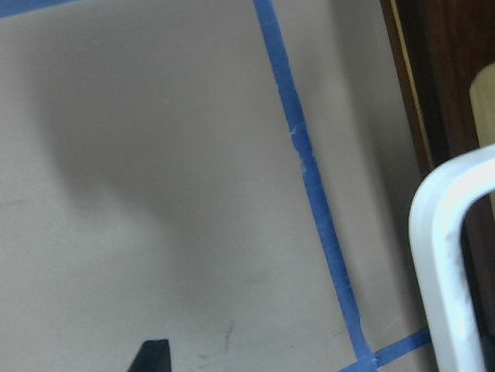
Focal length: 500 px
- gripper to the white bent handle at (x=451, y=265): go left or go right?
= right
